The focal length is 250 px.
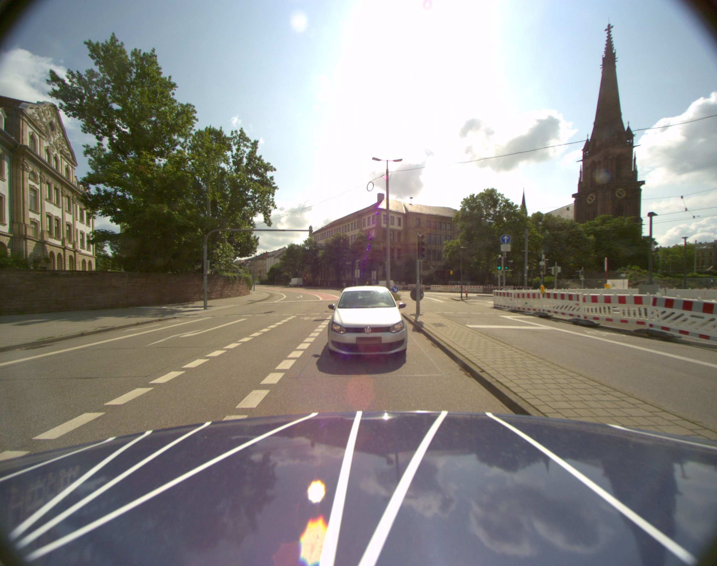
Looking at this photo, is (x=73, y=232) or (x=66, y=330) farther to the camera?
(x=73, y=232)

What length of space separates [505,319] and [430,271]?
4263 centimetres

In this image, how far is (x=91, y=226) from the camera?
149 feet

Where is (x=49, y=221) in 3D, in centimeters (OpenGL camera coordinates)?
(-3758, 780, -3046)

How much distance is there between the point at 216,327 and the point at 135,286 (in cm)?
1136

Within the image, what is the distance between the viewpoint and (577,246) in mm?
49285

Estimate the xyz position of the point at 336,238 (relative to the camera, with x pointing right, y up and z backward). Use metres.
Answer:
(-6.27, 12.64, -67.16)

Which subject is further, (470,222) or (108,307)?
(470,222)

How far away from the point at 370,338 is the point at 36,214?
43932mm

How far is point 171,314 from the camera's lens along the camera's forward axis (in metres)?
14.4

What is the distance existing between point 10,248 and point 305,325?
118ft

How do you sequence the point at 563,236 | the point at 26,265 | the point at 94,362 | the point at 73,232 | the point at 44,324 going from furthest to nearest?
the point at 563,236 > the point at 73,232 > the point at 26,265 > the point at 44,324 > the point at 94,362

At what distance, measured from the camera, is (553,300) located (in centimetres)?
1058

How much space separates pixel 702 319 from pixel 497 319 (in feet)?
18.7

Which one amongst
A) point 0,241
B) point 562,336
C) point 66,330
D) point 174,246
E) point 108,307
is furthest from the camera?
point 0,241

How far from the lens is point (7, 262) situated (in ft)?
39.7

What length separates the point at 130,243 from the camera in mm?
16300

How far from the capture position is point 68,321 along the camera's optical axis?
36.7 ft

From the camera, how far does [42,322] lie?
10.9 metres

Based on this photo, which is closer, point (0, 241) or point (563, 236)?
point (0, 241)

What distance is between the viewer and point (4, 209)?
24322mm

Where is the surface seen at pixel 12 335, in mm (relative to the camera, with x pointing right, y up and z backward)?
(-11451, -1642, -8301)

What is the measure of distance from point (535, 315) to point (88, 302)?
2384cm
